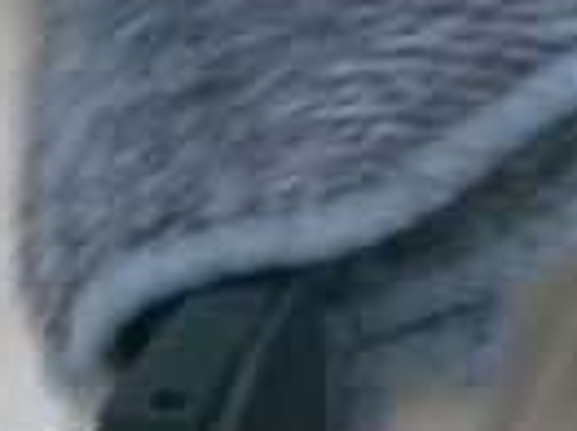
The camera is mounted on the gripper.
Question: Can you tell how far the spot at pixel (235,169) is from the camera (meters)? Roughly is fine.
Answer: Its depth is about 0.09 m.

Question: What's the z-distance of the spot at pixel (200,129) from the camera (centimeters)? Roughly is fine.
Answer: That's 9 cm.

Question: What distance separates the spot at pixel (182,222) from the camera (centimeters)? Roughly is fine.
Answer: It's about 9 cm away.

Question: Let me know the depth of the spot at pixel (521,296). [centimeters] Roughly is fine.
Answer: It's 12 cm away.

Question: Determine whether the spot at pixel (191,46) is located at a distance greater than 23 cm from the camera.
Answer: no

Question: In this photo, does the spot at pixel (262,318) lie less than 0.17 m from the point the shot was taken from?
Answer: yes

